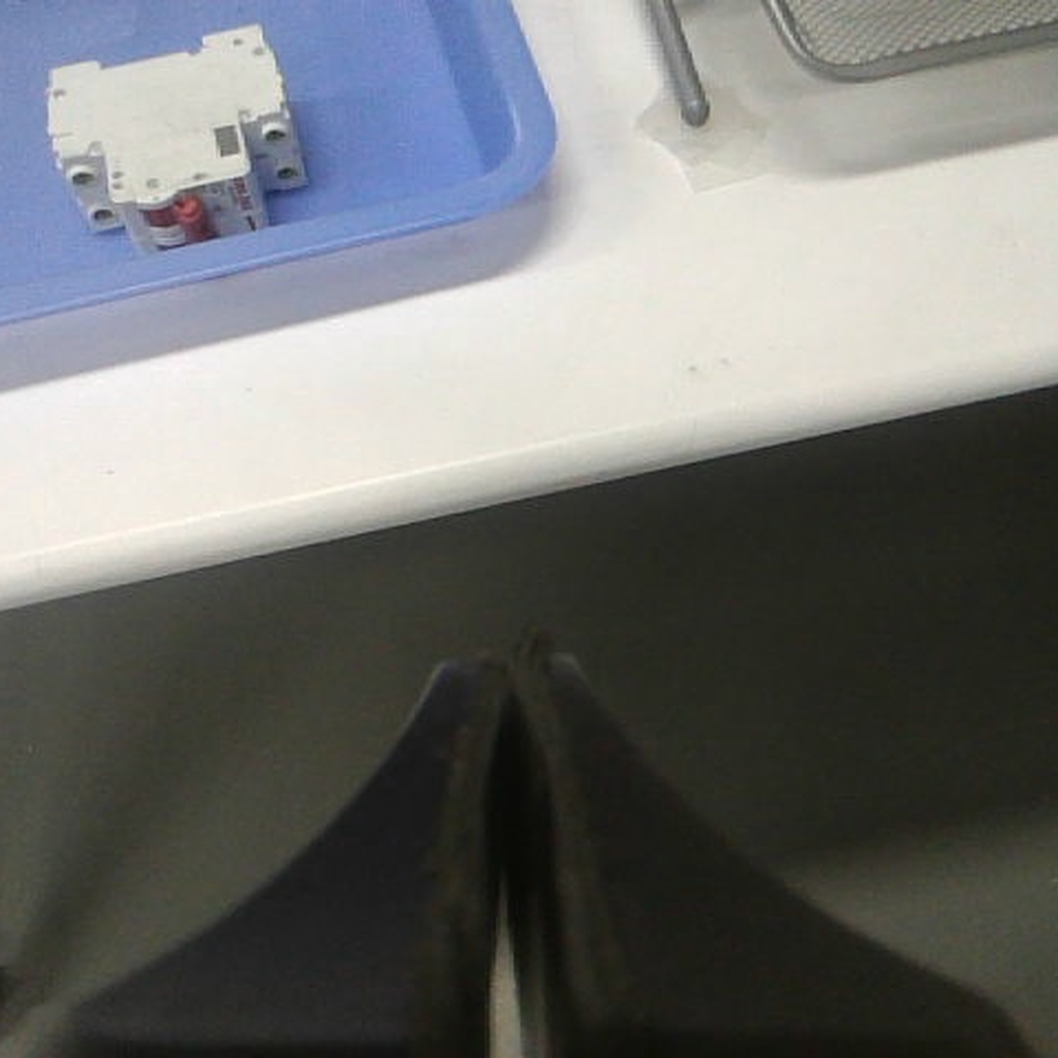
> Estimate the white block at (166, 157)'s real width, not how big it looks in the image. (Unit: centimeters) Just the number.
7.6
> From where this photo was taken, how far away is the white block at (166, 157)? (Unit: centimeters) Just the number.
34.9
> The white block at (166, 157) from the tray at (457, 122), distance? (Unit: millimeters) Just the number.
108
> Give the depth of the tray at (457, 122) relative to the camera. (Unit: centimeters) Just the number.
39.9
